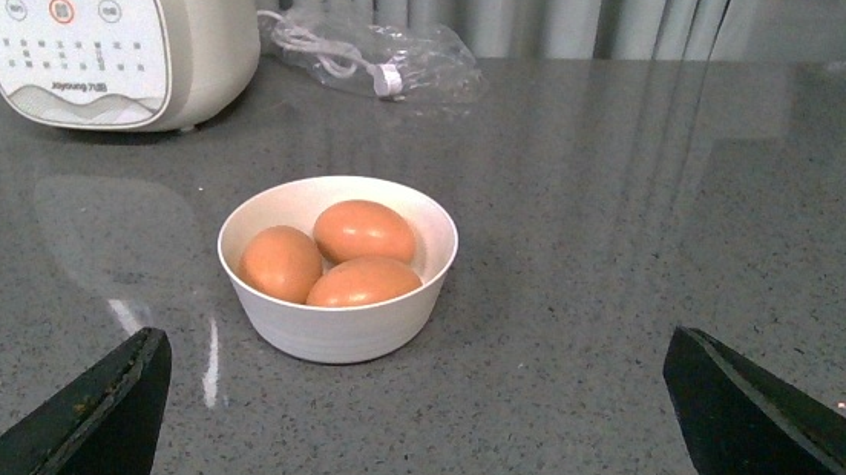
Query: The camera is staying still. Which way should the egg at column 279, row 265 move so it's centred from side to side in the photo?
Result: right
Query: With the gripper fingers opening to 20 cm, is the bowl at column 305, row 331 narrow enough to fit between them?
Result: Yes
